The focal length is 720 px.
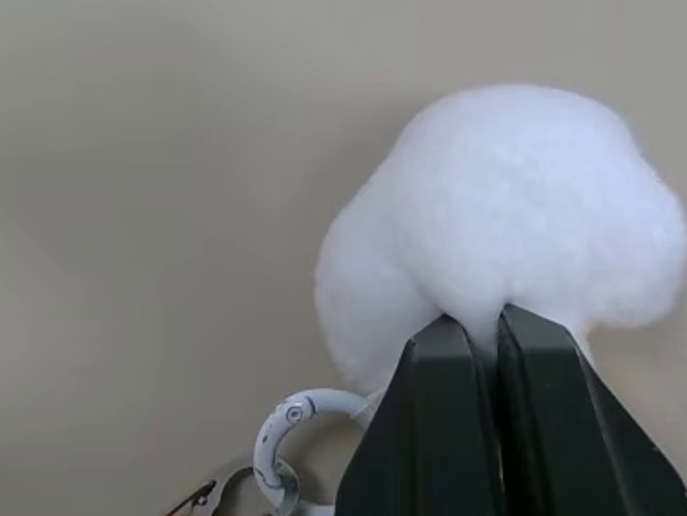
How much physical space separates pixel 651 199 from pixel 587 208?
1.3cm

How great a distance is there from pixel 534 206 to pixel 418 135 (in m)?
0.02

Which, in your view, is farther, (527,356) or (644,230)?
(644,230)

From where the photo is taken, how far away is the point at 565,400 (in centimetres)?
6.8

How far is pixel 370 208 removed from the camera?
104mm

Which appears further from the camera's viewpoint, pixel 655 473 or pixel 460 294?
pixel 460 294

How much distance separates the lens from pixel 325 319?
0.354 ft

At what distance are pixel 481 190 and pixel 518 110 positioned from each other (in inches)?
0.72

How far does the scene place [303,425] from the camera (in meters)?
0.12

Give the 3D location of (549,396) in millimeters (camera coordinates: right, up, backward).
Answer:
(20, -14, -69)

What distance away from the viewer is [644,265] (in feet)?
0.34

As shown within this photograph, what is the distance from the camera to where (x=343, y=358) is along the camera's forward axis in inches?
4.15

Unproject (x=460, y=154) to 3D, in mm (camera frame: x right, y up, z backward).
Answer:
(17, 15, -101)

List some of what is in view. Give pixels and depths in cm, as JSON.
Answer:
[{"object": "white fluffy pompom", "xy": [512, 228], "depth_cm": 9.5}]

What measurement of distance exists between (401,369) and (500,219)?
0.097 ft

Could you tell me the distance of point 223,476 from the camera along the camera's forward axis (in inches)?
4.60

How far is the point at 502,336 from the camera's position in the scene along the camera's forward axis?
0.08m

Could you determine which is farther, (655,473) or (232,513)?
(232,513)
